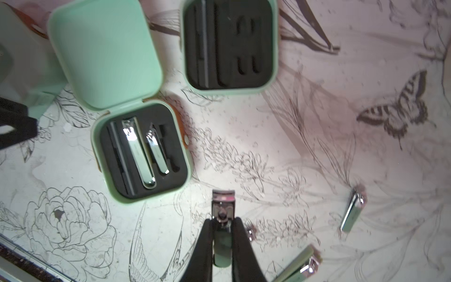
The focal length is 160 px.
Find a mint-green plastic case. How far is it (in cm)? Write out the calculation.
Pixel: (99, 33)
Edge pixels: (86, 107), (163, 80)
Size in the image = sqrt((163 - 86)**2 + (107 - 80)**2) = 82 px
Actual size ~ 9.9 cm
Depth = focal length * actual size / size in the image = 160 * 9.9 / 82 = 19.3 cm
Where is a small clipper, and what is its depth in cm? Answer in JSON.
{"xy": [129, 124], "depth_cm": 19.6}
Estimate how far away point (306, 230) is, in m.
0.208
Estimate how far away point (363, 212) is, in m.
0.204
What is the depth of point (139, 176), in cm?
20.1
